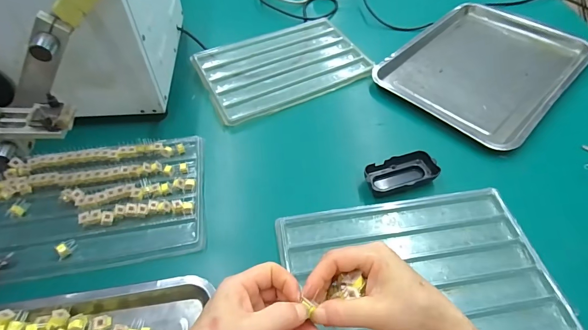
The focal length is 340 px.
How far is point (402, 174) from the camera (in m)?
0.51
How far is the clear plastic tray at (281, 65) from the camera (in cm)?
69.8
